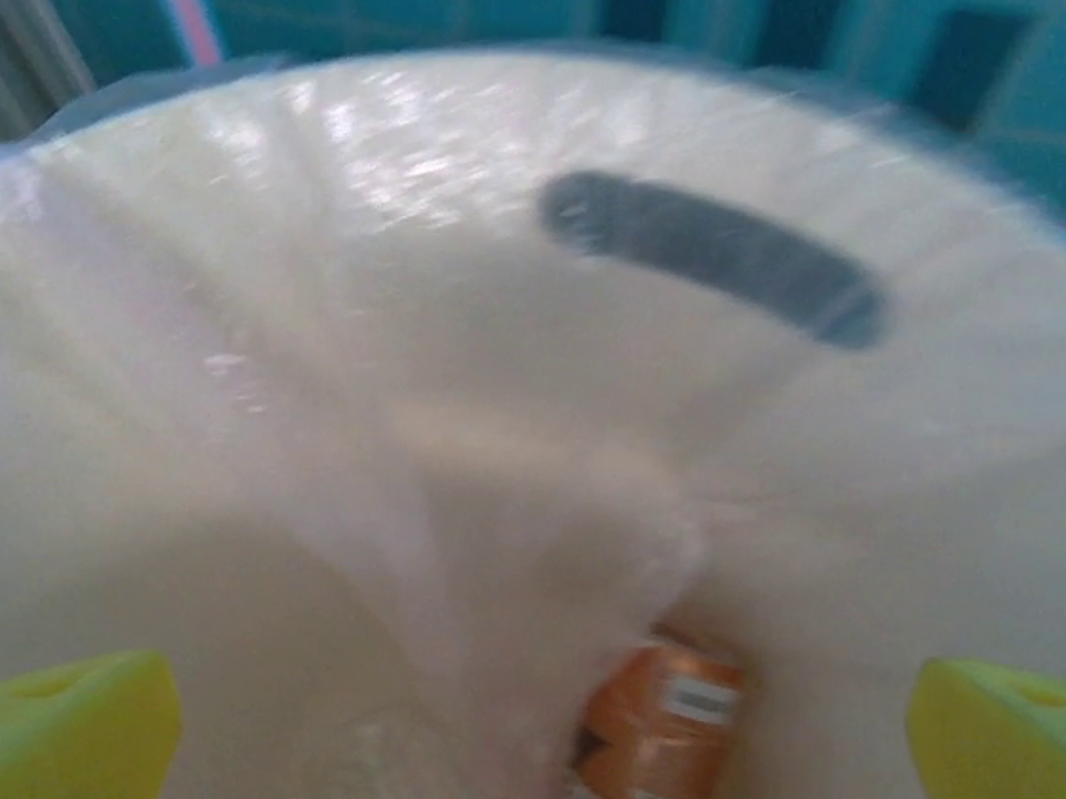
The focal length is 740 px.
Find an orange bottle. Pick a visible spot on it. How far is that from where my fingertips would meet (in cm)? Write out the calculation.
Where the fingertips would meet: at (539, 691), depth ≈ 9.3 cm
Orange bottle: at (653, 754), depth ≈ 27.1 cm
Ahead = object depth - fingertip depth = 27.1 - 9.3 = 17.8 cm
Right of the fingertips ≈ 4.5 cm
Down from the fingertips ≈ 8.9 cm
Straight-line distance = √(ahead² + right² + down²) = √(17.8² + 4.5² + 8.9²) = 20.4 cm
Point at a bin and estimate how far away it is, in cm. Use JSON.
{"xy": [302, 346], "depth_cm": 20.6}
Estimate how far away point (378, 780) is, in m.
0.287
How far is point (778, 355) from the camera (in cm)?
18.4
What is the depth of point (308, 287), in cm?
19.4
